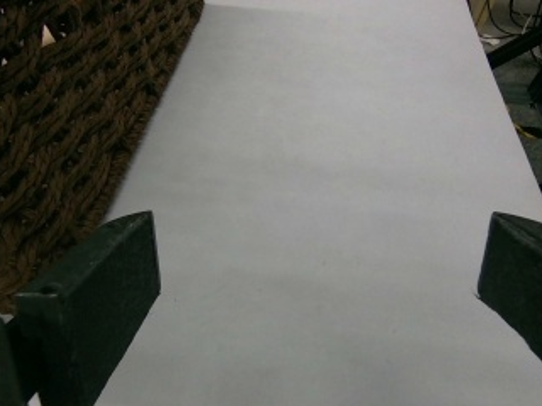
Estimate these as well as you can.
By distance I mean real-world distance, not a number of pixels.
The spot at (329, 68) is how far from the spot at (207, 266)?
about 15.0cm
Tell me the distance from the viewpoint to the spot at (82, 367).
about 6.5cm
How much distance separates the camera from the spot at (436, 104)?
about 20.9cm
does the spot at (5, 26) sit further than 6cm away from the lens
yes
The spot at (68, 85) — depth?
about 13.1cm
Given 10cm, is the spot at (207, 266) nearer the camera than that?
no
